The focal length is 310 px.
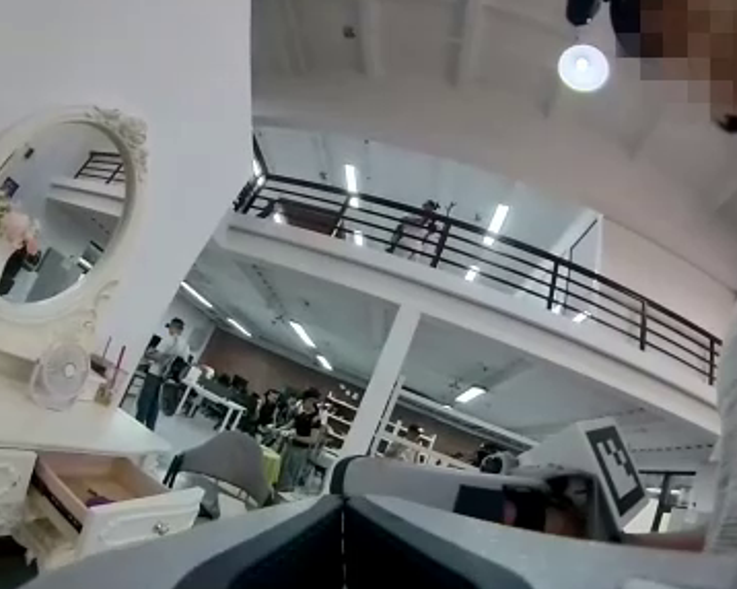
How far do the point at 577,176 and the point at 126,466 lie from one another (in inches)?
217.70

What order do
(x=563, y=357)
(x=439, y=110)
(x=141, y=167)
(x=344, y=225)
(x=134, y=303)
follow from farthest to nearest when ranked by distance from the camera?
(x=439, y=110), (x=344, y=225), (x=563, y=357), (x=134, y=303), (x=141, y=167)

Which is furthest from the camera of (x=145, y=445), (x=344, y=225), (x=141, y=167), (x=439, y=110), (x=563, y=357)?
(x=439, y=110)

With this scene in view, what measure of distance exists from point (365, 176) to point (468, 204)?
173.5 centimetres

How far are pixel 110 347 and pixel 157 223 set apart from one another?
499 mm

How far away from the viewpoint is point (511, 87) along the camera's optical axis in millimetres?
4004

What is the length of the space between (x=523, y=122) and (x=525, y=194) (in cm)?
105.4

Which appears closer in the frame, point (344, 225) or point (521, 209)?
point (344, 225)

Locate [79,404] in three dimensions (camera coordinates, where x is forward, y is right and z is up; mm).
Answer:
(681, -881, -305)

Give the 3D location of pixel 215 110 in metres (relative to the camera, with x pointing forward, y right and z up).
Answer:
(1.131, -0.606, 0.778)

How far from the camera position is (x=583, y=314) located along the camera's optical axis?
3213 mm

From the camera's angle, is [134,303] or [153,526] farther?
[134,303]

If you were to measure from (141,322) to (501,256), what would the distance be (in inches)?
149.20

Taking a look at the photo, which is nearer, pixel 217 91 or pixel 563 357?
pixel 217 91

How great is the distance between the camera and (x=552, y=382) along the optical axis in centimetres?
347.7

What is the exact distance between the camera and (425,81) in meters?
4.322

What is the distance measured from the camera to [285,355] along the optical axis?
5.804 m

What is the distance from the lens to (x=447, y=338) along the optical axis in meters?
3.557

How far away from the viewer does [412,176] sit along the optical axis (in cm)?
499.5

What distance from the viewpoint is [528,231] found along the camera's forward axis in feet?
16.219

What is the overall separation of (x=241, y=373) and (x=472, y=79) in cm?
635.5

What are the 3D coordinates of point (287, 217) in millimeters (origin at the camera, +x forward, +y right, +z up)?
(3926, -1027, 1010)

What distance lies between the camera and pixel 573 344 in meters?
3.000
